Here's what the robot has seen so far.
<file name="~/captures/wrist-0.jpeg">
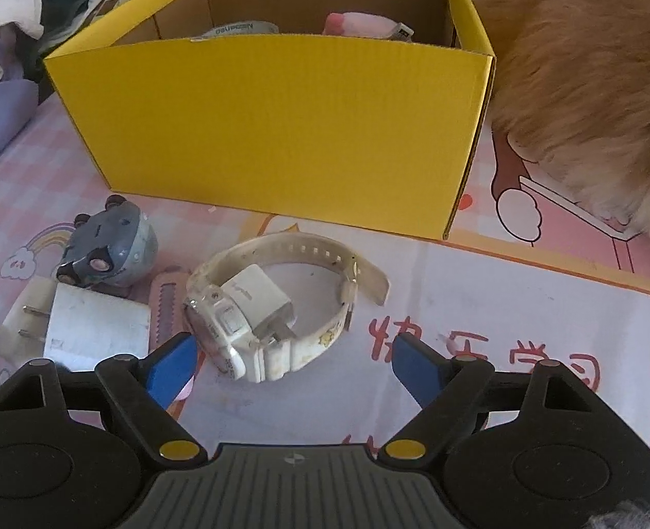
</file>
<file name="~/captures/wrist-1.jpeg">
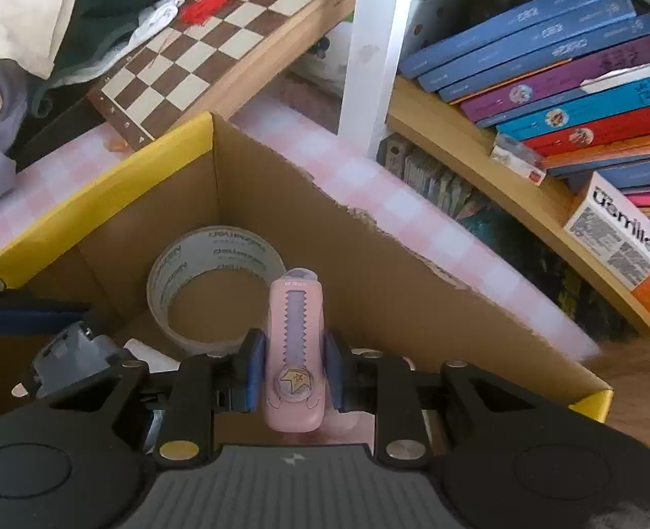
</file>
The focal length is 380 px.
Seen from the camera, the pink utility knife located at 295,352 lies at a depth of 13 centimeters.
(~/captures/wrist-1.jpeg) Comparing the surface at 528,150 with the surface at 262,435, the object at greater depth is the surface at 528,150.
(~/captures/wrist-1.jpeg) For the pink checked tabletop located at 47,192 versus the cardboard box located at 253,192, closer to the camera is the cardboard box.
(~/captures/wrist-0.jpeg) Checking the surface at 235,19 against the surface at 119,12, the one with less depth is the surface at 119,12.
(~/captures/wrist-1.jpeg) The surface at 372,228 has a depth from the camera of 16 centimeters.
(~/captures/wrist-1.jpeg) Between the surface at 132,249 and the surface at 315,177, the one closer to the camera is the surface at 132,249.
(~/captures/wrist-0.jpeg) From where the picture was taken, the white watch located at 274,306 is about 17 centimeters away.
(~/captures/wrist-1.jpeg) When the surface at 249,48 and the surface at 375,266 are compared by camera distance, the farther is the surface at 249,48.
